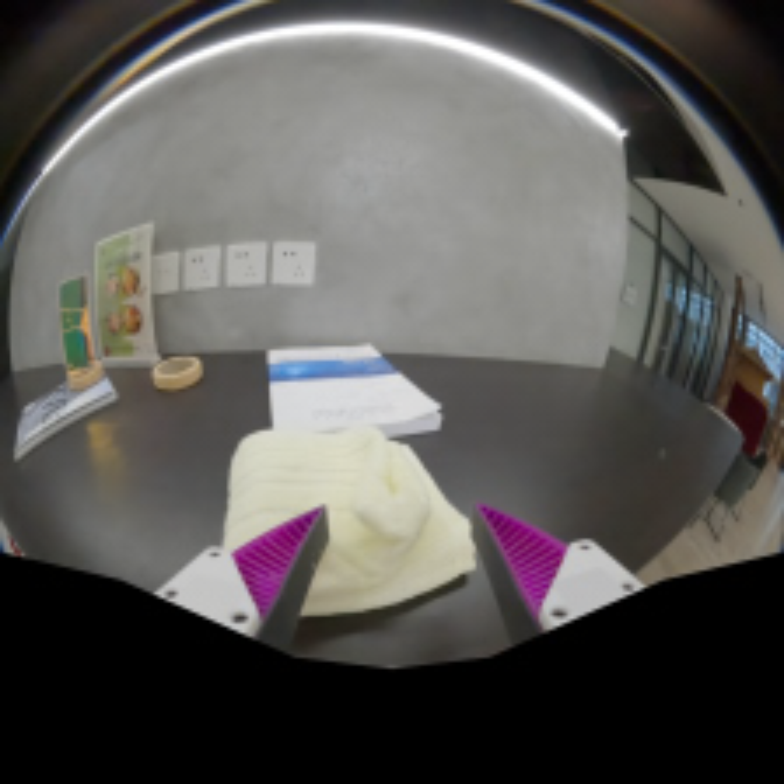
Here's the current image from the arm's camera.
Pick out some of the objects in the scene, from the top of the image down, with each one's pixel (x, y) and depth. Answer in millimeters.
white wall socket: [292, 260]; 548 mm
white wall socket: [246, 264]; 528 mm
white wall socket: [166, 267]; 477 mm
white wall socket: [201, 271]; 506 mm
tape roll: [176, 372]; 465 mm
white blue paper booklet: [330, 386]; 447 mm
pale yellow towel: [393, 537]; 179 mm

